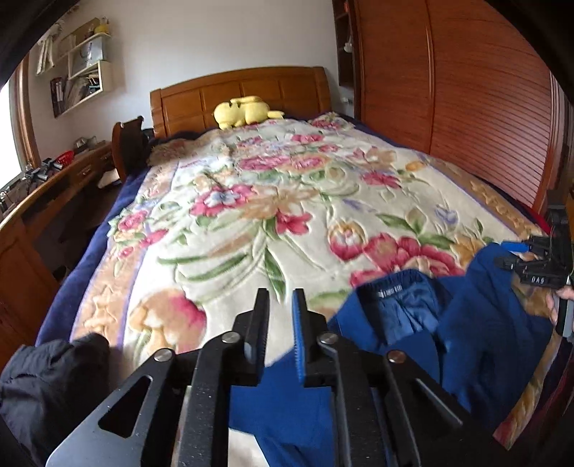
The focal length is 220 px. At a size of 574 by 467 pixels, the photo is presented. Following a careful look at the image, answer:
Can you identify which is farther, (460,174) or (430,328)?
(460,174)

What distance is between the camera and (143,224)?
56.3 centimetres

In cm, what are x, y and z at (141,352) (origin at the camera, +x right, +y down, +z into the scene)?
(-21.7, 17.1, 26.0)

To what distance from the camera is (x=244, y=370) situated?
0.222 feet

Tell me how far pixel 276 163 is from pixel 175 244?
535 millimetres

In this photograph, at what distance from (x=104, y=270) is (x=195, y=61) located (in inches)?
65.10

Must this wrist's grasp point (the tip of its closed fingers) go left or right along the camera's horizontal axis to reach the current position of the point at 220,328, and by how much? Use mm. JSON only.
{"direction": "left", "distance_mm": 88}

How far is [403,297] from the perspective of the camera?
0.295 meters

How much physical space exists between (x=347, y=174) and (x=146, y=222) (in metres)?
0.645

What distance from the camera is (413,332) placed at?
244 mm

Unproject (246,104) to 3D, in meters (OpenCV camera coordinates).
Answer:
(-0.229, -0.898, 1.242)

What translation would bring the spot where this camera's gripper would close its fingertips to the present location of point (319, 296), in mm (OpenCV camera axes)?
(59, 50, 202)

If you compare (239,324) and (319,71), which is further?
(319,71)

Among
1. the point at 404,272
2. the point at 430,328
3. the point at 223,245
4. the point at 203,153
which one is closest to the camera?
the point at 430,328

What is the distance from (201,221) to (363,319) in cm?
43.8

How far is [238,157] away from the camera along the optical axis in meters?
0.947

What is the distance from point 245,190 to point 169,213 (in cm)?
24.1

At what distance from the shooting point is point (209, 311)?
0.322 meters

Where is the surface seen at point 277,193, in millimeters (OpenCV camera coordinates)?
(-12, -135, 619)

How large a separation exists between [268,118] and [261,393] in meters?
1.499

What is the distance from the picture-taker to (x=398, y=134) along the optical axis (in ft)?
3.529

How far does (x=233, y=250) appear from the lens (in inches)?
17.10

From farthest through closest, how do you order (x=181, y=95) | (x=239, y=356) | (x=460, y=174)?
(x=181, y=95) → (x=460, y=174) → (x=239, y=356)

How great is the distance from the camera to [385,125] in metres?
1.160

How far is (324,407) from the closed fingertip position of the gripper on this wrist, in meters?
0.159

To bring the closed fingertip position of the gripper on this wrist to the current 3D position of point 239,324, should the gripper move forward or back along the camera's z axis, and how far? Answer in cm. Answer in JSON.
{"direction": "back", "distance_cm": 4.1}
